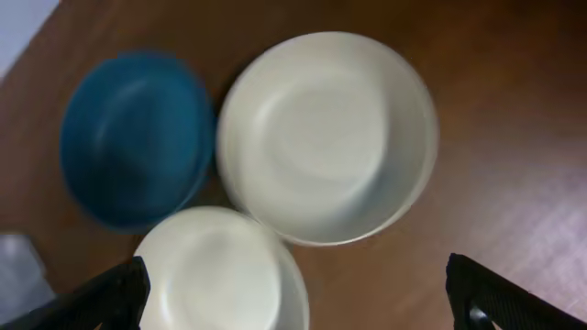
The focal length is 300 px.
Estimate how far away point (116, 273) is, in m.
0.08
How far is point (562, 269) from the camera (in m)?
0.27
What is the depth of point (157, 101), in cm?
37.5
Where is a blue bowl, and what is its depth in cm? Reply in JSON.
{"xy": [138, 141], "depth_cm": 38.1}
